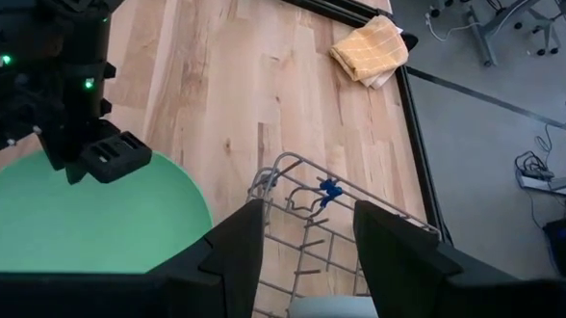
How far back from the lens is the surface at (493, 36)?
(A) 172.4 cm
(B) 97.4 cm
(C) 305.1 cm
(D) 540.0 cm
C
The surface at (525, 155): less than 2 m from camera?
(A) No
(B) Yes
A
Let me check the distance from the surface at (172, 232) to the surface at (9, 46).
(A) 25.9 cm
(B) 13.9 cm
A
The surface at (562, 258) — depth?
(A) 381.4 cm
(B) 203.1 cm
B
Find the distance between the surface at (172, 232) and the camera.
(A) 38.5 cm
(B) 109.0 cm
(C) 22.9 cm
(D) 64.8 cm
A
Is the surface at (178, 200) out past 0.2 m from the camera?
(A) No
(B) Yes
B
